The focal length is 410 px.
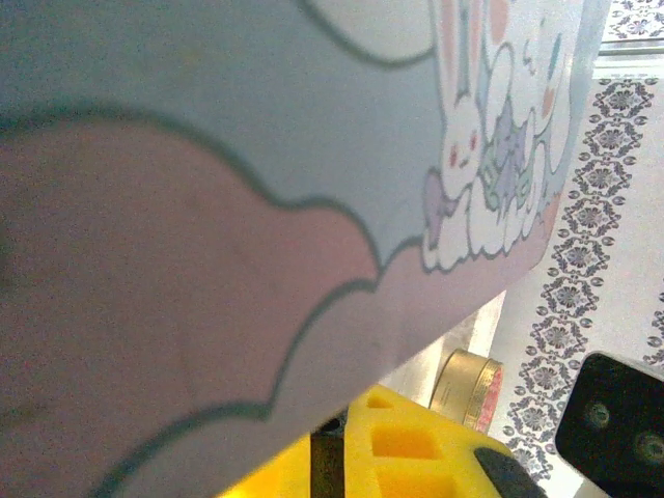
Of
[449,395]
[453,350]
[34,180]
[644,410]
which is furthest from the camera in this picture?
[453,350]

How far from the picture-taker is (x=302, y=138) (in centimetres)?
4.3

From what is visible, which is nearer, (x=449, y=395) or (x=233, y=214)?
(x=233, y=214)

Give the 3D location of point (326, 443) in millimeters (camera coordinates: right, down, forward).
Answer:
(0, 32, 69)

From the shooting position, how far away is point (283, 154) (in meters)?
0.04

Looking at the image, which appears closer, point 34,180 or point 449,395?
point 34,180

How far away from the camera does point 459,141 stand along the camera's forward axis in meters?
0.06

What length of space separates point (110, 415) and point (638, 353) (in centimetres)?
66.0

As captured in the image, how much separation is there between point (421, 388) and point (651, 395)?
0.676ft

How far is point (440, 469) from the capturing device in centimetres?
5.9

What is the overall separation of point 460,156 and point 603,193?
2.119 feet

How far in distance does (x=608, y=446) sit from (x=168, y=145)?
0.544 ft

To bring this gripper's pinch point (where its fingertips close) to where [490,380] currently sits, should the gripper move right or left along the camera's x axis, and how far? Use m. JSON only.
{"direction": "right", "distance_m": 0.139}

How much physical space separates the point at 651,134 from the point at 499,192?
2.187 feet

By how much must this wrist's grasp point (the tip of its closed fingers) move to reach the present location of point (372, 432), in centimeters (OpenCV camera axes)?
(0.8, -0.3, -2.3)

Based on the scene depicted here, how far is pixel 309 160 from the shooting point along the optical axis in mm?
44

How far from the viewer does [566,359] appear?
0.56 metres

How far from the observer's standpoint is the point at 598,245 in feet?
1.88

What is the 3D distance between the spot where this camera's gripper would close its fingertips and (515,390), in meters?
0.59

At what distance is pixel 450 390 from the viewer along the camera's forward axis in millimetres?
346

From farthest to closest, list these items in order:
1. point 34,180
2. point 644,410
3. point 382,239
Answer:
point 644,410 > point 382,239 > point 34,180

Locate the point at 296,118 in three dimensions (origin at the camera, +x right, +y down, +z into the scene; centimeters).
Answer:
(-0.3, -1.4, 4.1)

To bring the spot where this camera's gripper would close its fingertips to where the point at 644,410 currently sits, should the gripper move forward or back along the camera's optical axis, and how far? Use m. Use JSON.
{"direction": "forward", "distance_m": 0.035}

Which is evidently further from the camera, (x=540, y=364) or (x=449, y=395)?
(x=540, y=364)

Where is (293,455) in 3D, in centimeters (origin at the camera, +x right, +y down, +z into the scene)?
(-0.5, 3.0, 6.0)

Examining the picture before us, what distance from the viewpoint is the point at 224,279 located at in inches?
1.58
